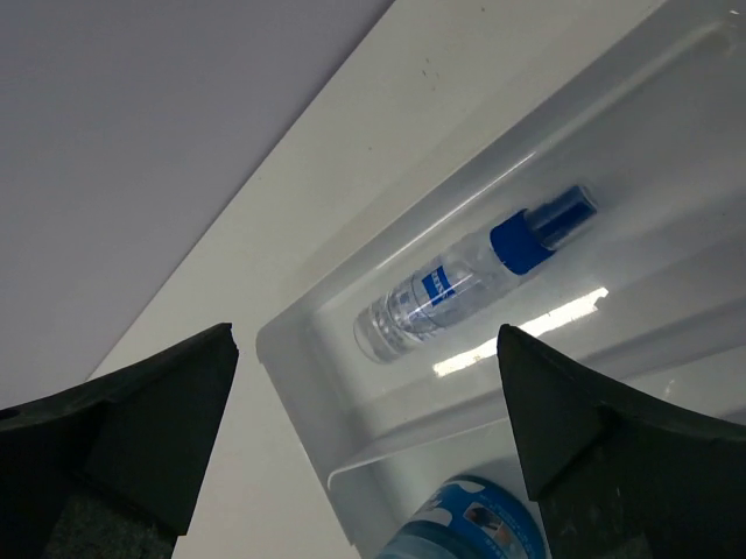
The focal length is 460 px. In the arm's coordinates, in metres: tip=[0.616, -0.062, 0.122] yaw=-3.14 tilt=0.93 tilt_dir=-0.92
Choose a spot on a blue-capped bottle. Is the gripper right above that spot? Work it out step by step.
Blue-capped bottle: at (434, 291)
Where the gripper would land: (479, 295)
Gap right in the picture ≈ -0.019 m
Gap up in the picture ≈ 0.000 m
Picture right, in the arm's axes = (cos(yaw), sin(yaw)) = (cos(-3.14), sin(-3.14)) = (-1.000, -0.002)
Picture up, in the arm's axes = (-sin(yaw), cos(yaw)) = (0.002, -1.000)
Move = gap right × picture right + gap up × picture up = -0.019 × (-1.000, -0.002) + 0.000 × (0.002, -1.000) = (0.019, 0.000) m
Goal = tip + move = (0.616, -0.062) + (0.019, 0.000) = (0.635, -0.062) m
Length of the move = √(0.019² + 0.000²) = 0.019 m
Lined up (within 0.02 m)? 0.019 < 0.02, so yes
